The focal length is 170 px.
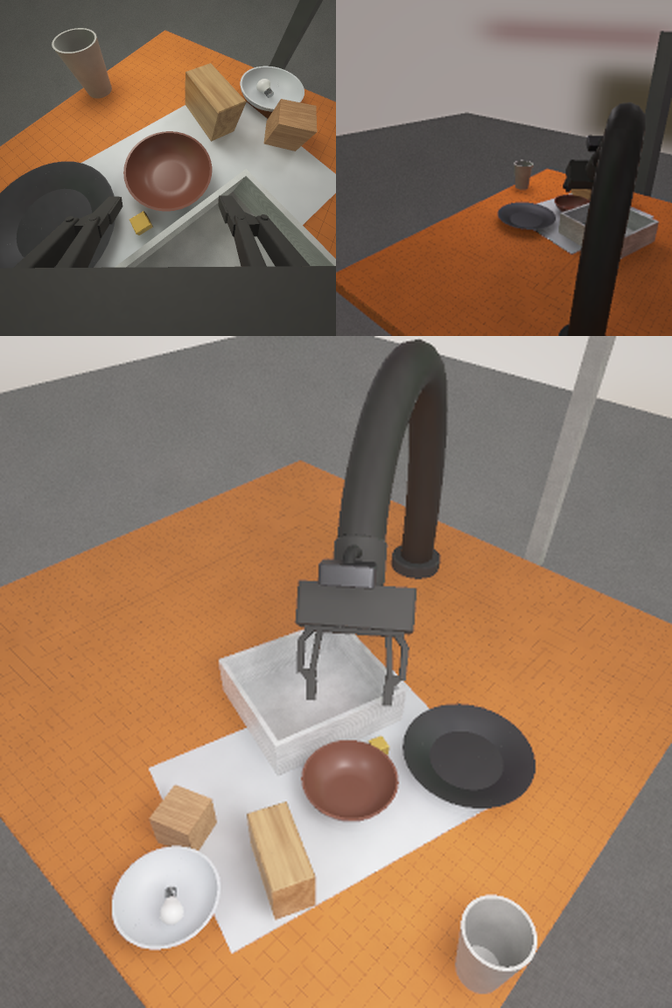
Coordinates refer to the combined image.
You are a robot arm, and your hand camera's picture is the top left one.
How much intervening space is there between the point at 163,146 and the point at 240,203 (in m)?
0.138

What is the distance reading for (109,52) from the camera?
1.974 metres

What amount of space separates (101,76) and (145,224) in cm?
26.5

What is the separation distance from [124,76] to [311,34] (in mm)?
2704

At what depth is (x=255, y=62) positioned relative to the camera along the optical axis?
1750mm

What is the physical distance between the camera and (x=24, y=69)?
76.05 inches

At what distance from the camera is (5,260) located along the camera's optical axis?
21.9 centimetres

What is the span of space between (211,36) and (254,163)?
2352 millimetres

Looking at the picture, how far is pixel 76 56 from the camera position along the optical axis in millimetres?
267

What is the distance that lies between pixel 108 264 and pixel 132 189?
0.311ft

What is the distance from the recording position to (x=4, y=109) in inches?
66.48

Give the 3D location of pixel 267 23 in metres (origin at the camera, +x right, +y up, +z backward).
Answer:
(1.227, 1.782, -2.057)

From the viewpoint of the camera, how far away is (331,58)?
5.597 feet

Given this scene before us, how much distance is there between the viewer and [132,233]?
0.753 ft

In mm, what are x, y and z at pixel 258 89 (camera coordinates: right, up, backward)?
(166, 145, -307)

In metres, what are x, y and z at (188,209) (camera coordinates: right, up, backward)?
(0.029, -0.058, -0.237)

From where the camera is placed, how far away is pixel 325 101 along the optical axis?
0.998ft
